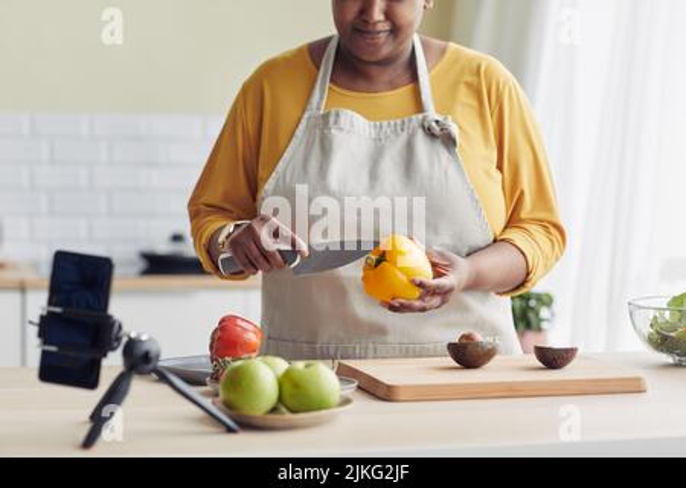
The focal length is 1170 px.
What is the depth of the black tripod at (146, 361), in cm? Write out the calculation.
Edge pixels: (88, 428), (239, 428)
Physical span ≈ 21.6 cm
Span in the image = 239 − 88 = 151 px
Distance from the camera = focal length × physical span ÷ span in the image = 1170 × 21.6 ÷ 151 = 167.4 cm
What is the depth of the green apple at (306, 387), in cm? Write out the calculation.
Edge pixels: (279, 387), (341, 387)
Physical span ≈ 9.1 cm
Span in the image = 341 − 279 = 62 px
Distance from the camera = focal length × physical span ÷ span in the image = 1170 × 9.1 ÷ 62 = 171.7 cm
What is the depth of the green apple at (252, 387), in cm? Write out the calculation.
Edge pixels: (219, 387), (278, 387)
Physical span ≈ 8.7 cm
Span in the image = 278 − 219 = 59 px
Distance from the camera = focal length × physical span ÷ span in the image = 1170 × 8.7 ÷ 59 = 172.5 cm
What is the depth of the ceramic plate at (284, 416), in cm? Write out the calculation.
Edge pixels: (216, 404), (352, 401)
Physical span ≈ 19.9 cm
Span in the image = √((352 − 216)² + (404 − 401)²) = 136 px
Distance from the camera = focal length × physical span ÷ span in the image = 1170 × 19.9 ÷ 136 = 171.2 cm
